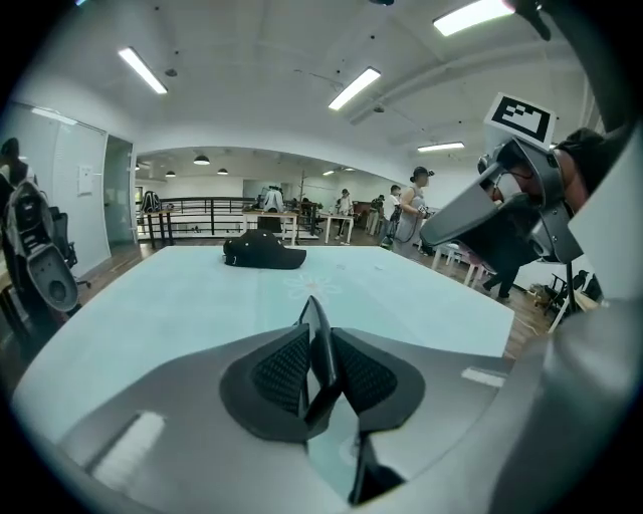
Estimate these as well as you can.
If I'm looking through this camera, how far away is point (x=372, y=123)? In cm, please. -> 317.8 centimeters or so.
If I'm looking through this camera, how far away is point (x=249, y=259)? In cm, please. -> 45.8 centimeters or so.
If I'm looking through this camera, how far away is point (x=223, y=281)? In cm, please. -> 36.0 centimeters or so.
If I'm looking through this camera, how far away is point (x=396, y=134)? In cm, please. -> 334.9 centimeters or so.
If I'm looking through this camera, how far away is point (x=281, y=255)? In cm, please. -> 50.0 centimeters or so.
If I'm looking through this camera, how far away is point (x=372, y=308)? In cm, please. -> 33.7 centimeters or so.
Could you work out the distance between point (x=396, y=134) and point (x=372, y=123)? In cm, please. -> About 78.8 centimeters, straight-line.
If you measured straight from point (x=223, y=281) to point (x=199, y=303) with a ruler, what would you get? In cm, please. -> They're about 10.3 centimeters apart.
